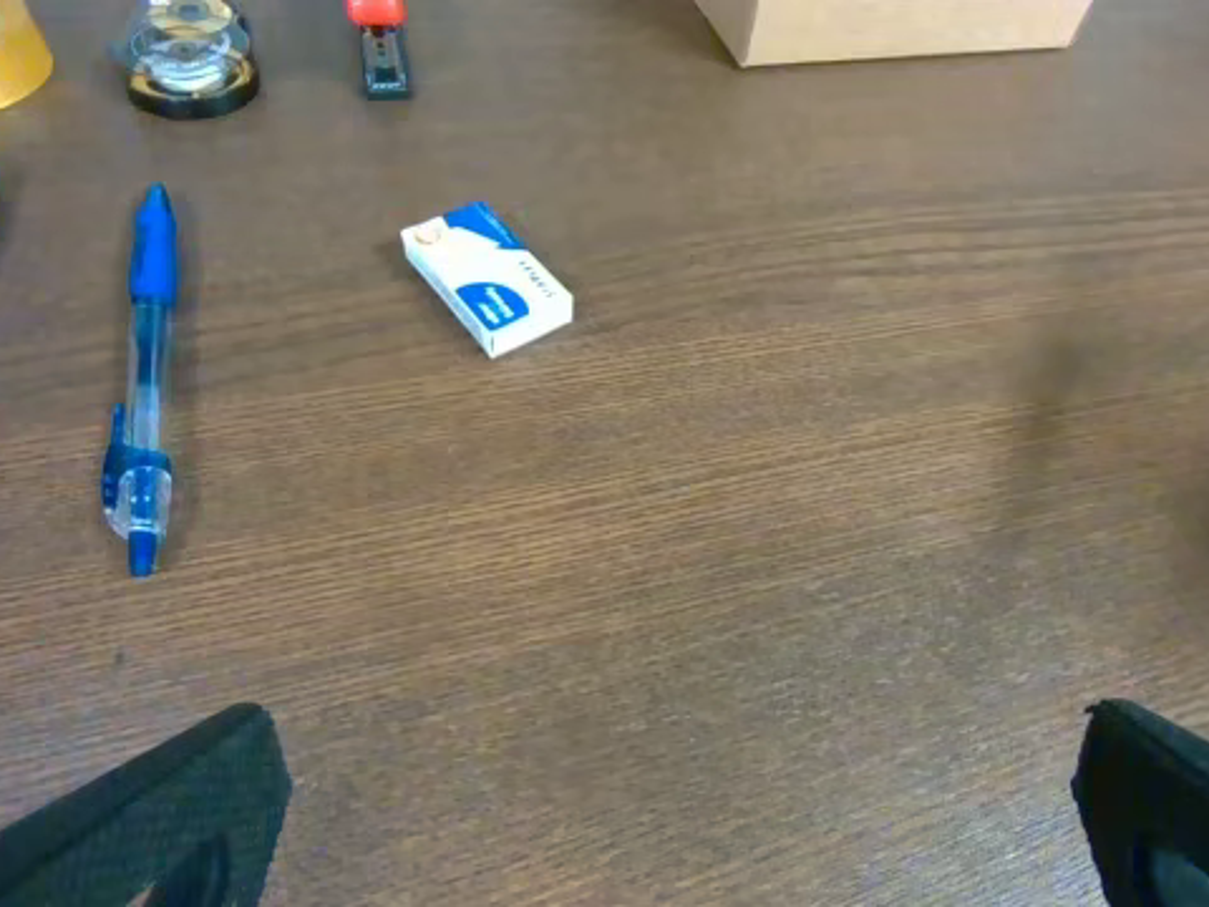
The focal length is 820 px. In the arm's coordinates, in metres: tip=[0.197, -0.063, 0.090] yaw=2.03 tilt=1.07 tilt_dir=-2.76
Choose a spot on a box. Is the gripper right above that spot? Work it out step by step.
Box: pixel (502, 290)
Going straight down, the gripper lands at: (616, 876)
Error right in the picture ≈ -0.045 m
Error up in the picture ≈ 0.159 m
Picture right, in the arm's axes = (cos(yaw), sin(yaw)) = (cos(2.03), sin(2.03)) = (-0.443, 0.896)
Picture up, in the arm's axes = (-sin(yaw), cos(yaw)) = (-0.896, -0.443)
Move = error right × picture right + error up × picture up = -0.045 × (-0.443, 0.896) + 0.159 × (-0.896, -0.443) = (-0.123, -0.111) m
Goal = tip + move = (0.197, -0.063) + (-0.123, -0.111) = (0.074, -0.174) m
Length of the move = √((-0.123)² + (-0.111)²) = 0.166 m
Lined up (within 0.02 m)? 0.166 ≥ 0.02, so no
